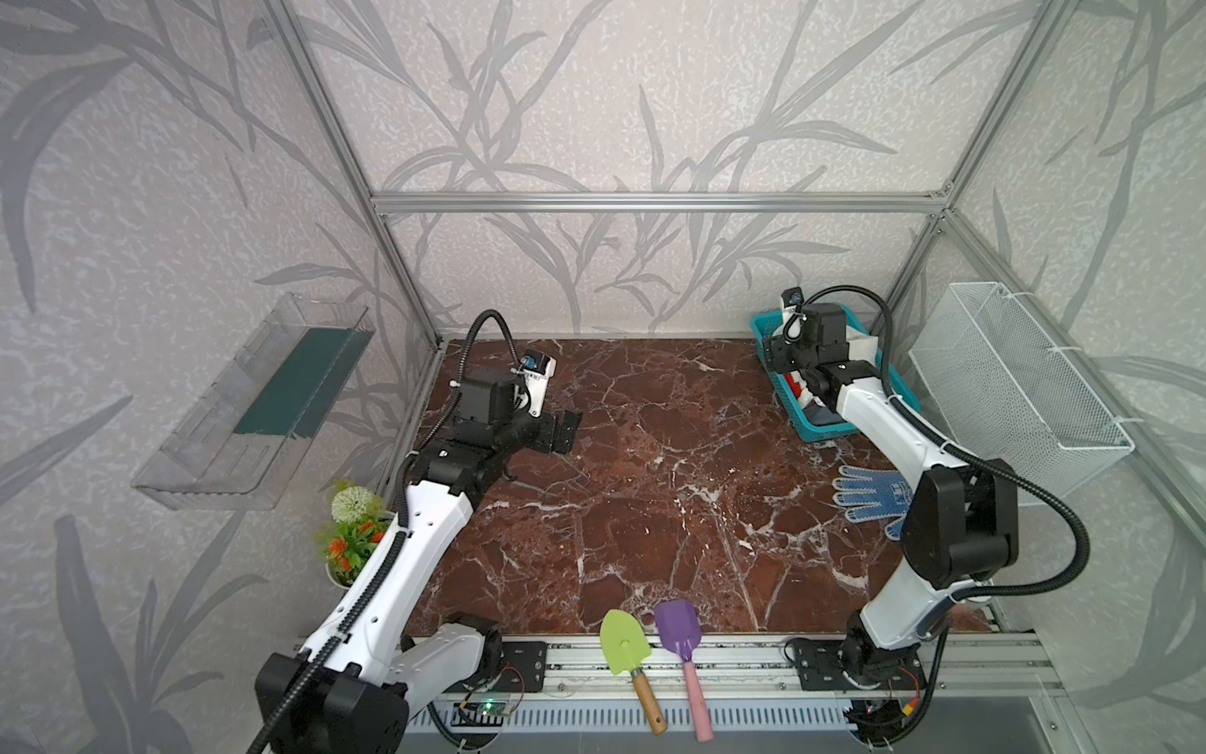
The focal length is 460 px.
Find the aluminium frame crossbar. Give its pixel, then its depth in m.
(890, 203), 0.970 m
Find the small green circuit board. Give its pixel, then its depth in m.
(482, 714), 0.721 m
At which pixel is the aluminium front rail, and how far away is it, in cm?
(620, 669), 75.0 cm
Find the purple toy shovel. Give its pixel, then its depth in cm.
(678, 621), 79.0 cm
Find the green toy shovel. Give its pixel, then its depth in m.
(625, 649), 0.763 m
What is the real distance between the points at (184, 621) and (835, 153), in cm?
128.4
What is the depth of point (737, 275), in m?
1.146
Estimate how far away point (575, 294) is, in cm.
118.5
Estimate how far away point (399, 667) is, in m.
0.497
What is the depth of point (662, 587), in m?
0.834
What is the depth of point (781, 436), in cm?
104.3
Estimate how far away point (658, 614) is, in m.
0.804
